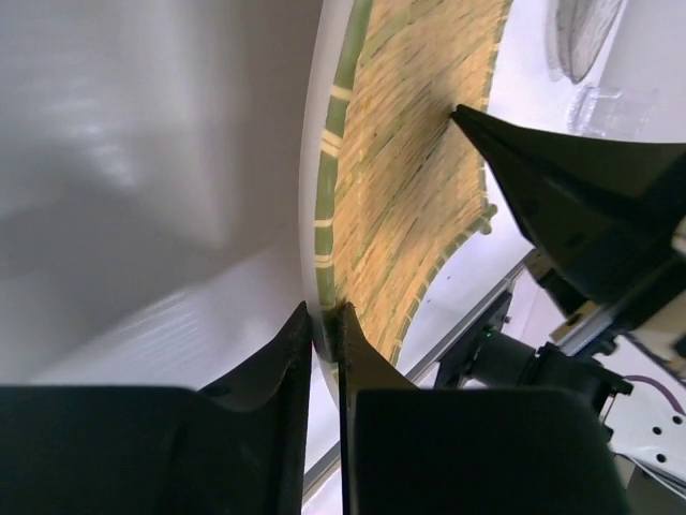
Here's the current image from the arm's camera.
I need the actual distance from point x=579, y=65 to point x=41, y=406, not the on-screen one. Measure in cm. approx. 52.9 centimeters
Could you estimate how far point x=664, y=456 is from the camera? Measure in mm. approx. 357 millimeters
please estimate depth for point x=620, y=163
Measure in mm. approx. 137 millimeters
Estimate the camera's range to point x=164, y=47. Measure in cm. approx. 10.9 centimeters
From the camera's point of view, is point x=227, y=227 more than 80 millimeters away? yes
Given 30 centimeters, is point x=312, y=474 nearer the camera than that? yes
